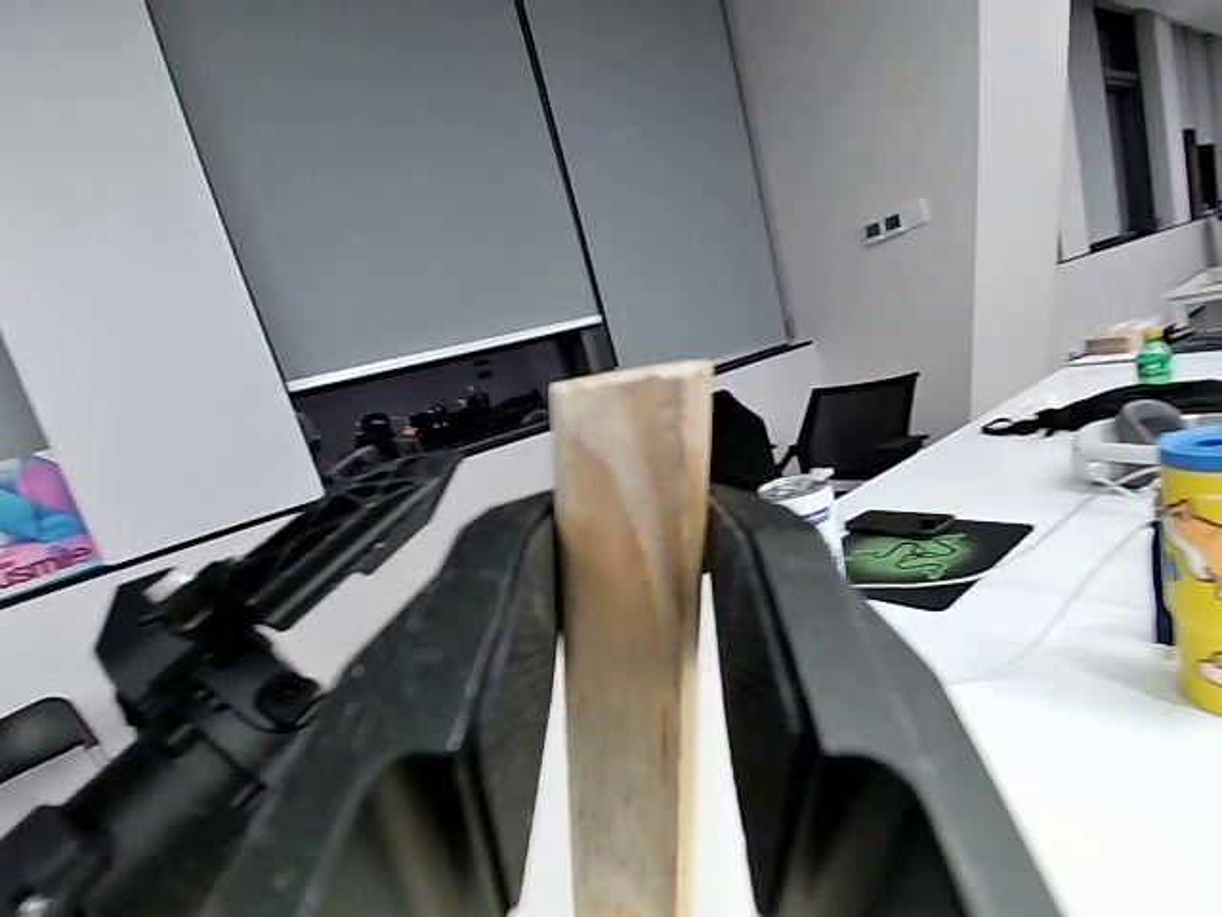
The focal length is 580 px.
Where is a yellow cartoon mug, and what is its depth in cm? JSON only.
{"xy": [1190, 453], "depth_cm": 40.4}
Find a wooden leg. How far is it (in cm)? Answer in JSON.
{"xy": [631, 428], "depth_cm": 8.4}
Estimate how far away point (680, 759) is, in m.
0.10
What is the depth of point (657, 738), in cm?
9.5
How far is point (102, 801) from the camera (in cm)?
13.9
